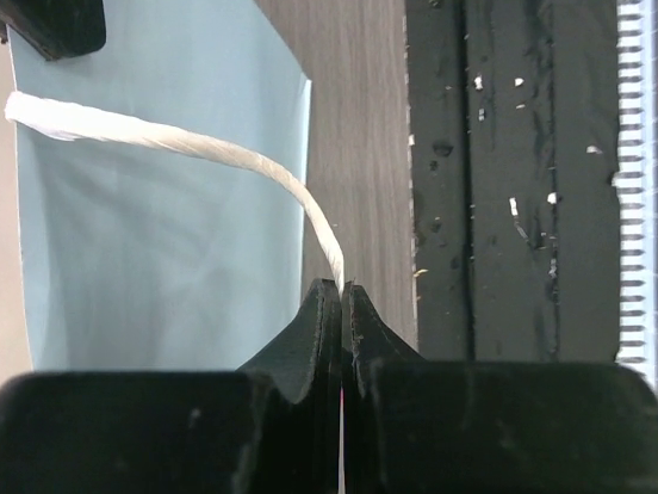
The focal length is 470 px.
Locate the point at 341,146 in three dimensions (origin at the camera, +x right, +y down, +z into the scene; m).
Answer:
(0.010, -0.075, 0.347)

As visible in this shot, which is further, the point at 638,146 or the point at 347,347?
the point at 638,146

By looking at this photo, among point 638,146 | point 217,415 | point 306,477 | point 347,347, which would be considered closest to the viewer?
point 217,415

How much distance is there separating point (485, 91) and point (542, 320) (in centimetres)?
17.1

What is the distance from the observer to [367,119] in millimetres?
343

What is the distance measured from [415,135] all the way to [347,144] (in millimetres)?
53

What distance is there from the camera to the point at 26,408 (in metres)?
0.034

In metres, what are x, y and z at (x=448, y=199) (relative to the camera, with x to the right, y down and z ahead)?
(0.091, -0.036, 0.350)

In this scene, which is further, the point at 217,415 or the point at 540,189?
the point at 540,189

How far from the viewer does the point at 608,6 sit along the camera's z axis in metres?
0.310

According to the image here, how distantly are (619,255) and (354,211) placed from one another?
0.192m

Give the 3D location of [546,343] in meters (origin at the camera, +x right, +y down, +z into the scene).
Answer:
(0.158, 0.070, 0.333)

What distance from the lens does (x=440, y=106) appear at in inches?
13.62

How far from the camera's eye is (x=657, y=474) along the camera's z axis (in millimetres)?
29

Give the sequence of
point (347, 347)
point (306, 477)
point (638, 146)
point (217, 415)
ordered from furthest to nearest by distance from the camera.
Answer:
1. point (638, 146)
2. point (347, 347)
3. point (306, 477)
4. point (217, 415)

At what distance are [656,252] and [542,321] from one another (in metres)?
0.092

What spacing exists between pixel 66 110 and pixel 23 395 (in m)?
0.084

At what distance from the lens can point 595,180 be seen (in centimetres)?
31.9

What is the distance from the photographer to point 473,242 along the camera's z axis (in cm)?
33.9

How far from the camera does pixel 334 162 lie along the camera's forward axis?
0.349 meters

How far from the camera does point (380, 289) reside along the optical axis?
351 millimetres

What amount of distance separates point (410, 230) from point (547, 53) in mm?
159

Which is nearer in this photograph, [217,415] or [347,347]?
[217,415]
